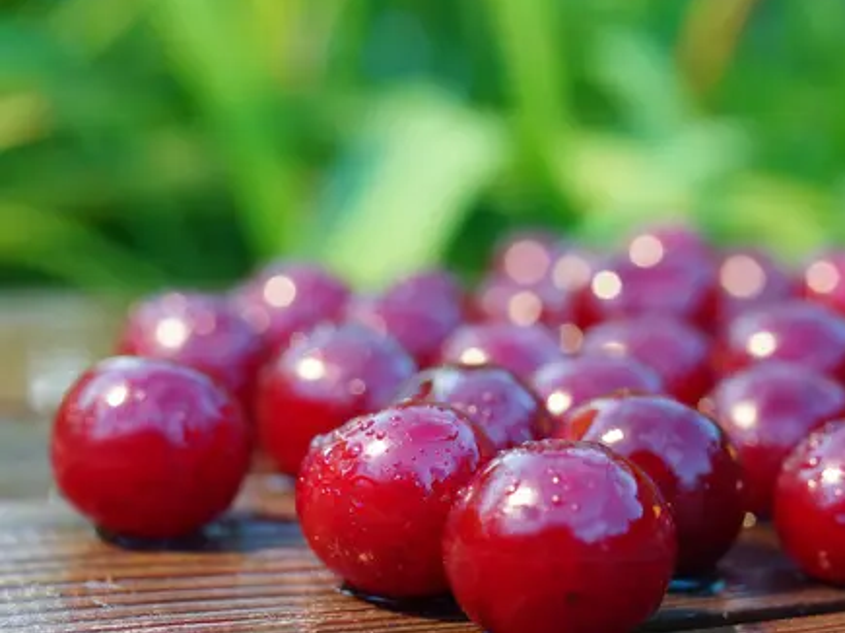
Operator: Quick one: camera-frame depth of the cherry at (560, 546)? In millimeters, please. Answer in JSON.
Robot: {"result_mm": 197}
